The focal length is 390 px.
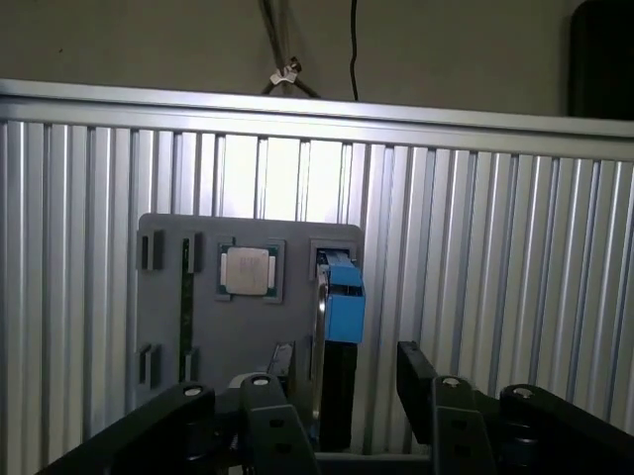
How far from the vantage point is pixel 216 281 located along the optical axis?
1.167 feet

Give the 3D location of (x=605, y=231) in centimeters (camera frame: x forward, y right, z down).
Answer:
(37.7, 28.0, -1.1)

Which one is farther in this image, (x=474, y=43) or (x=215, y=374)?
(x=474, y=43)

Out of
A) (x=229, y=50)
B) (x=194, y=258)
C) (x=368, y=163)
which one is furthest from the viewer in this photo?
(x=229, y=50)

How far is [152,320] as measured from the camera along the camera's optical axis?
36.7 centimetres

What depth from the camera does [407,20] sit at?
1.130 meters

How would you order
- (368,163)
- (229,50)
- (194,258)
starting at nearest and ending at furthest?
(194,258) < (368,163) < (229,50)

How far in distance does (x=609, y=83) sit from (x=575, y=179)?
3.158 ft

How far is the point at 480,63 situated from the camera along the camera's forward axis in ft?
3.753

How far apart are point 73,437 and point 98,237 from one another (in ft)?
0.659

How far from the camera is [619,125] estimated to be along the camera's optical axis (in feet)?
1.208

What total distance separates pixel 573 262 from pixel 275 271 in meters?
0.288

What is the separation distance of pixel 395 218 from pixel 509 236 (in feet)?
0.373

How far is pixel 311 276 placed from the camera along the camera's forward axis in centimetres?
35.9

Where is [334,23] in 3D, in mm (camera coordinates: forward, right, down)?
(1114, 47, -628)

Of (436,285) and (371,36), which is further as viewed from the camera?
(371,36)

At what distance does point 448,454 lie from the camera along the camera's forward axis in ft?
0.248

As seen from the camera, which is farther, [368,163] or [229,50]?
[229,50]

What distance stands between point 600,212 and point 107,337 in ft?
1.616

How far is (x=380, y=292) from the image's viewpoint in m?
0.378

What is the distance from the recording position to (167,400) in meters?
0.098

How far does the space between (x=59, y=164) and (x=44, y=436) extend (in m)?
0.268

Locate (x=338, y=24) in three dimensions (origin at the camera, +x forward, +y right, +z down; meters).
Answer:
(1.114, 0.058, -0.626)
